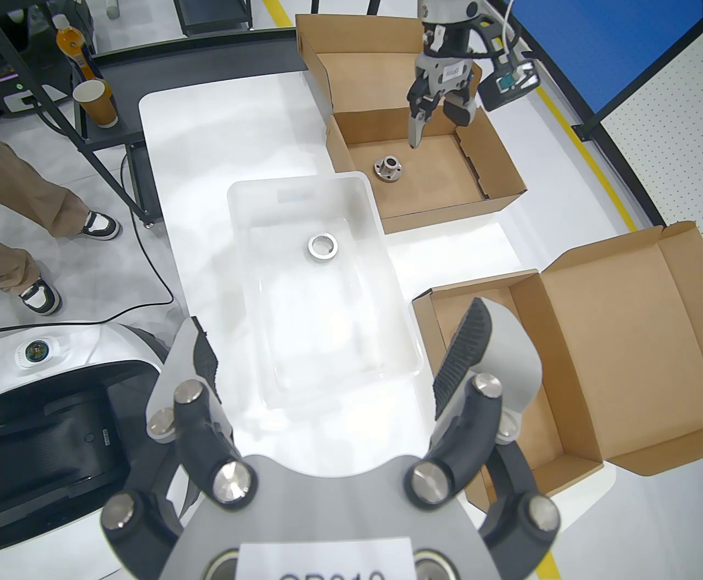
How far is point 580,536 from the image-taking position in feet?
3.07

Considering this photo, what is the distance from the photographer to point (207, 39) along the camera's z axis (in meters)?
0.79

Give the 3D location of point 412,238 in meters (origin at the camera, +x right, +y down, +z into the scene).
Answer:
(0.124, -0.087, 0.481)

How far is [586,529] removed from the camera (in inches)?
37.21

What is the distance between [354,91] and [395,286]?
39.5 cm

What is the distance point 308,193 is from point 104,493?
786mm

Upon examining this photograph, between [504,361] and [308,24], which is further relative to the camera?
[308,24]

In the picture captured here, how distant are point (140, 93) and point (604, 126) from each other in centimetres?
215.8

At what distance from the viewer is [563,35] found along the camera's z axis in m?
1.26

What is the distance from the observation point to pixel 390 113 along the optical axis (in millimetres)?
485

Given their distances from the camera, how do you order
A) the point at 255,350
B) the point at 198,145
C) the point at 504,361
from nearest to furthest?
the point at 504,361 → the point at 255,350 → the point at 198,145

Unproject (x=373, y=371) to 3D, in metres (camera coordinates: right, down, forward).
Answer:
(0.045, 0.130, 0.408)

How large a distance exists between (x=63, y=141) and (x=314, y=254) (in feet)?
4.84

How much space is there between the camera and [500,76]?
28.7cm

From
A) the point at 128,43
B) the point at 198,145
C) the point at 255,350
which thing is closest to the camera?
the point at 255,350

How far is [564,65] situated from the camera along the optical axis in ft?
4.40

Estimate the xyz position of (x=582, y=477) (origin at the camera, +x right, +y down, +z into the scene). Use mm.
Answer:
(345, 273, 351)

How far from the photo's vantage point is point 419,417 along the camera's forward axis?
15.79 inches

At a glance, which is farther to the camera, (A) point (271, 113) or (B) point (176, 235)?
(A) point (271, 113)

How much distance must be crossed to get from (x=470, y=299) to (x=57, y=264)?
4.658ft

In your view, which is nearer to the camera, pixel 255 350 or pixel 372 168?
pixel 255 350

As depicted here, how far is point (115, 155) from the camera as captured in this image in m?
1.07

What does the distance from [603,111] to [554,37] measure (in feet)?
1.66
